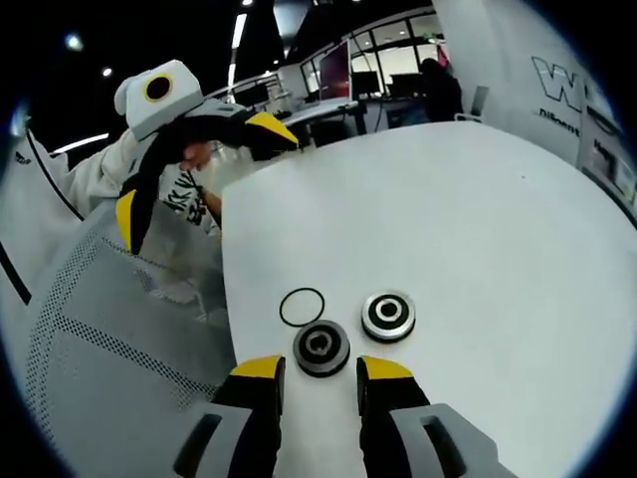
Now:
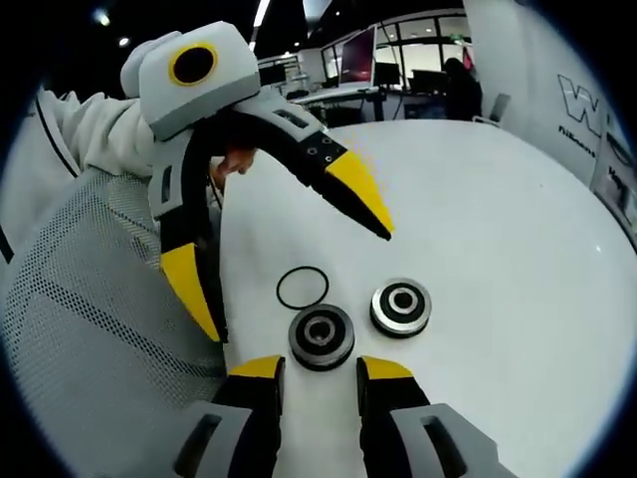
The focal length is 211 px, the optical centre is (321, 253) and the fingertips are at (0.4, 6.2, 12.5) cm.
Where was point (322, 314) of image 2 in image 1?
[321, 328]
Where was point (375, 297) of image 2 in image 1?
[365, 309]
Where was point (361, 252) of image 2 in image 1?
[348, 266]
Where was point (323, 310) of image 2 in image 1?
[321, 325]
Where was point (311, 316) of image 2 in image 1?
[310, 331]
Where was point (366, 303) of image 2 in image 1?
[357, 315]
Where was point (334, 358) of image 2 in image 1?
[333, 365]
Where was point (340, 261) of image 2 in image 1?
[331, 278]
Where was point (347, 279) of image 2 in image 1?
[338, 294]
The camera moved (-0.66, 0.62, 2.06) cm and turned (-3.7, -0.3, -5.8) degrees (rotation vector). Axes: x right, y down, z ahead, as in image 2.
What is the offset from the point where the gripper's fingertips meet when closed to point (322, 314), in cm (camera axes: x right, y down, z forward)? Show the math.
In image 1: (321, 328)
Lens distortion: small
Corrected for the turn = (321, 328) rotated by (3.7, 0.3, 5.8) degrees = (315, 313)
Parallax in x = 315 − 322 = -7 px, too small to triangulate
Depth ≈ 13.5 cm
Right of the camera = (x − centre x) × depth ÷ focal length = (322 − 321) × 13.5 ÷ 211 = 0.1 cm
Down from the camera = (y − centre y) × depth ÷ focal length = (314 − 253) × 13.5 ÷ 211 = 3.9 cm
From the fingertips = (right, down, depth) − fingertips = (0.1, 3.9, 13.5) − (0.4, 6.2, 12.5) = (-0.3, -2.3, 1.0) cm
If I closed now, would that point be between the fingertips? no
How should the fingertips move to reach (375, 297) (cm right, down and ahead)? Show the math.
In image 1: (365, 309)
Lens distortion: small
Corrected for the turn = (365, 309) rotated by (3.7, 0.3, 5.8) degrees = (360, 299)
Parallax in x = 360 − 375 = -15 px
Pixels from centre = 360 − 321 = 39 px
Depth = (focal length × move right − pixels from centre × move ahead) ÷ parallax = (211 × (-0.66) − 39 × 2.06) ÷ (-15) = (-139.26 − 80.34) ÷ (-15) = -219.6 ÷ (-15) = 14.6 cm
Right of the camera ≈ 3.9 cm
Down from the camera ≈ 3.1 cm
From the fingertips = (right, down, depth) − fingertips = (3.9, 3.1, 14.6) − (0.4, 6.2, 12.5) = (3.5, -3.1, 2.1) cm
If I closed now, would that point be between the fingertips? no
